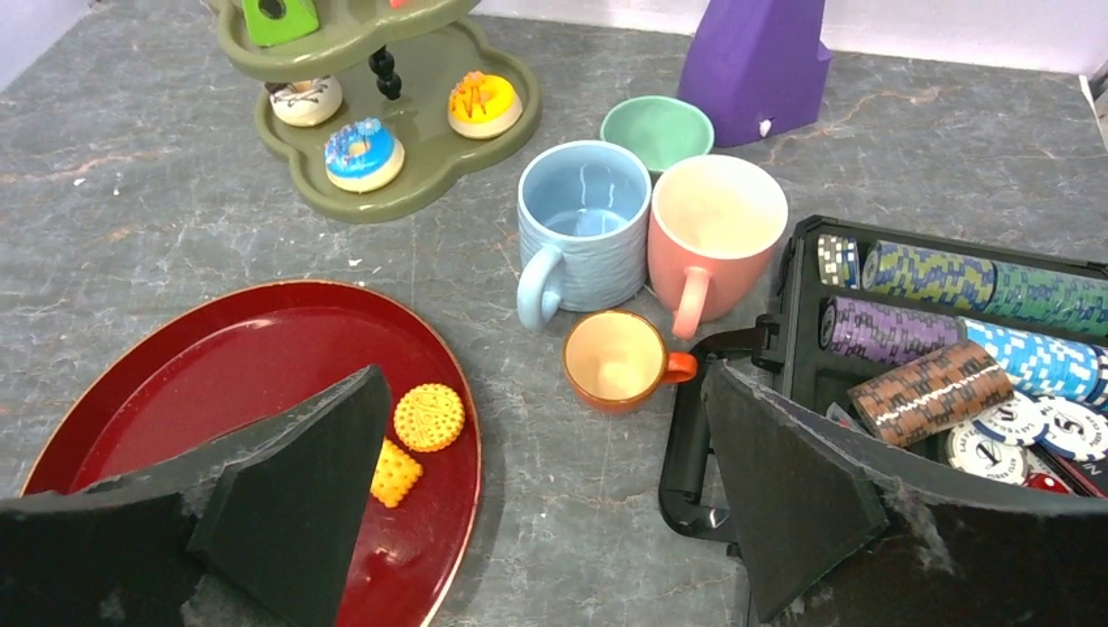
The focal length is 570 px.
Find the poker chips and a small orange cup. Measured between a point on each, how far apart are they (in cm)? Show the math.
Poker chips: pixel (967, 274), depth ≈ 35.2 cm
Small orange cup: pixel (617, 359), depth ≈ 35.4 cm
Offset in the image plane ≈ 22.7 cm
Depth offset = 35.4 - 35.2 = 0.2 cm
Distance = √(offset in the image plane² + depth offset²) = √(22.7² + 0.2²) = 22.7 cm
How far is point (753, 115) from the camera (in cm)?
48.5
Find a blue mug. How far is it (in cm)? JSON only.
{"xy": [580, 216], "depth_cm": 44.7}
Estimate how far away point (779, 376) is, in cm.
35.2
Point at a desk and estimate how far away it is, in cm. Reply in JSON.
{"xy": [145, 195], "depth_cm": 52.8}
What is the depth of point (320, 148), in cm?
53.5
